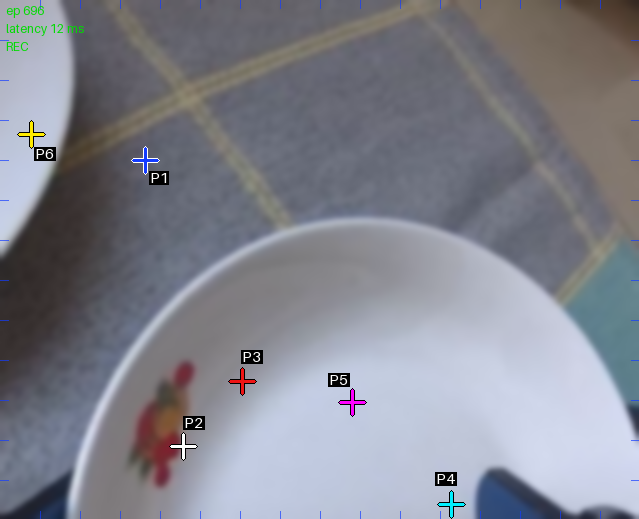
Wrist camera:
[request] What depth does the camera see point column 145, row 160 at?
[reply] 20.8 centimeters
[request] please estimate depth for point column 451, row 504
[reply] 18.3 centimeters
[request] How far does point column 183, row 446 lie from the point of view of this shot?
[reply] 14.5 centimeters
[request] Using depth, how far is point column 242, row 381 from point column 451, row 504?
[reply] 7.8 centimeters
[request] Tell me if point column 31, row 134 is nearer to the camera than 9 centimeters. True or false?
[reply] false
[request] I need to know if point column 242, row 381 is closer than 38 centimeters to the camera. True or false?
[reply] true
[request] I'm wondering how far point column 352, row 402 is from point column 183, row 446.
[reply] 5.2 centimeters
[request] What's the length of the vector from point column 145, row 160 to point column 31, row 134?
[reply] 4.9 centimeters
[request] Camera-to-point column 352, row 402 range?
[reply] 17.6 centimeters
